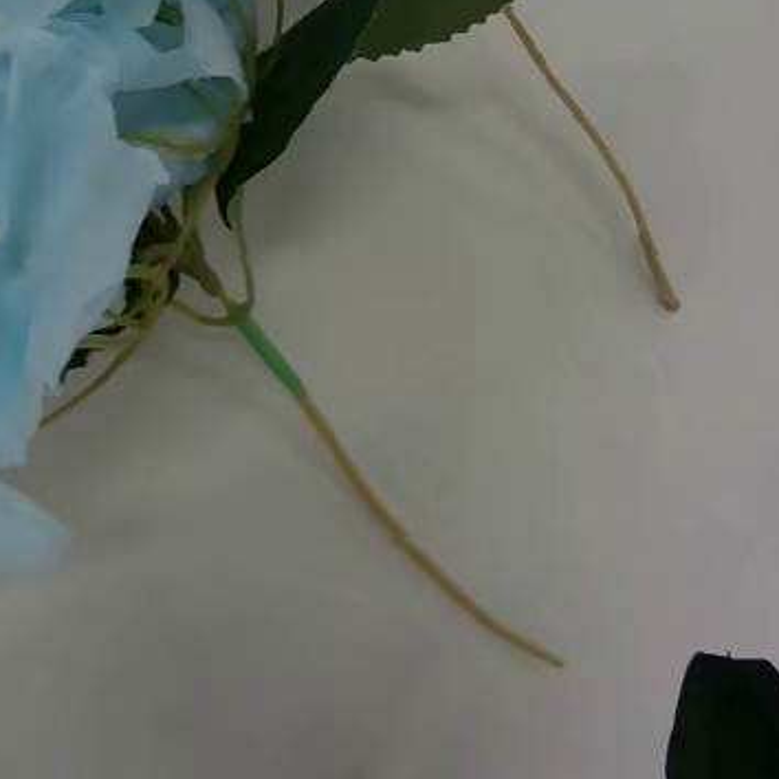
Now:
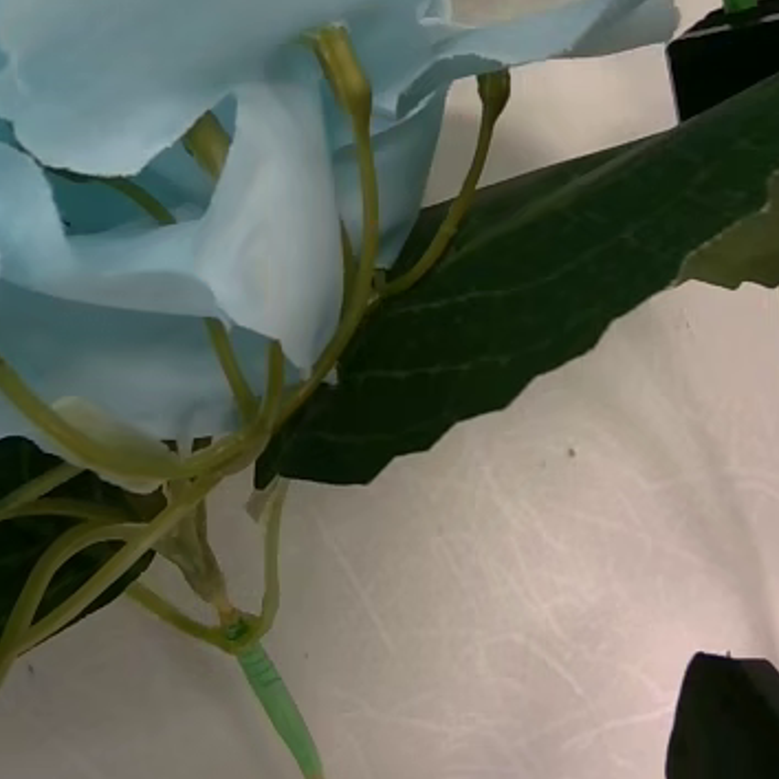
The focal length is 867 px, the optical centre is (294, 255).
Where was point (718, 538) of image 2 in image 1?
[506, 236]
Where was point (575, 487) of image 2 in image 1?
[398, 210]
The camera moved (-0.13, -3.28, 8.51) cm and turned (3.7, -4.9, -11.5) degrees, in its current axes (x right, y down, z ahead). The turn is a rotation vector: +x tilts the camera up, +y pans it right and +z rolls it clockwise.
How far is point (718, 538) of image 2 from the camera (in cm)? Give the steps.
Same point in image 1: (506, 236)
Lens distortion: small
With the camera's turn undone = (506, 236) rotated by (-3.7, 4.9, 11.5) degrees = (580, 343)
Parallax in y = 343 - 538 = -195 px
Pixels from centre = 343 - 255 = 88 px
Depth = (focal length * move down - pixels from centre * move ahead) / parallax = (867 * (-3.28) - 88 * 8.51) / (-195) = (-2843.76 - 748.88) / (-195) = -3592.64 / (-195) = 18.4 cm
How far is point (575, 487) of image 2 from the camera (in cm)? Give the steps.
Same point in image 1: (398, 210)
Lens distortion: small
With the camera's turn undone = (398, 210) rotated by (-3.7, 4.9, 11.5) degrees = (475, 295)
Parallax in y = 295 - 487 = -192 px
Pixels from centre = 295 - 255 = 40 px
Depth = (focal length * move down - pixels from centre * move ahead) / parallax = (867 * (-3.28) - 40 * 8.51) / (-192) = (-2843.76 - 340.4) / (-192) = -3184.16 / (-192) = 16.6 cm
